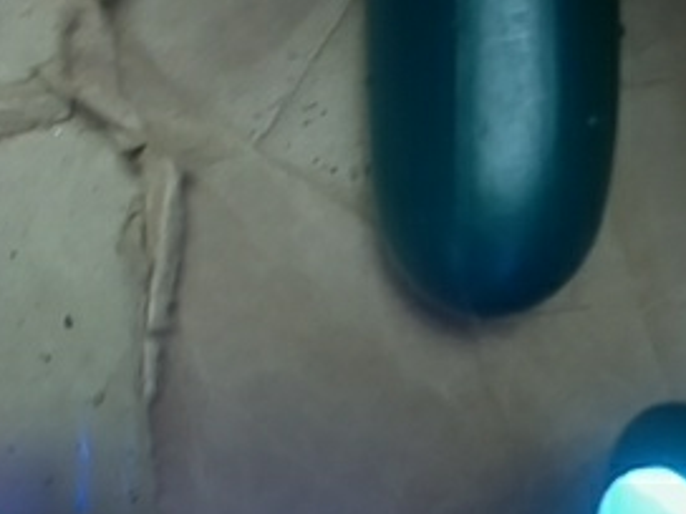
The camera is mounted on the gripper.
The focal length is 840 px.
what depth is the point at (619, 311) at 9.9 cm
Depth to the point at (218, 265), please. 9.2 cm
please estimate depth for the point at (498, 374) 9.7 cm
Please give distance of the point at (641, 137) from the point at (218, 265). 5.1 cm
If I drew a straight line from the point at (213, 303) to the point at (619, 311), how long would it be? 4.7 cm
how far away is the point at (513, 384) from the point at (482, 233) 2.2 cm
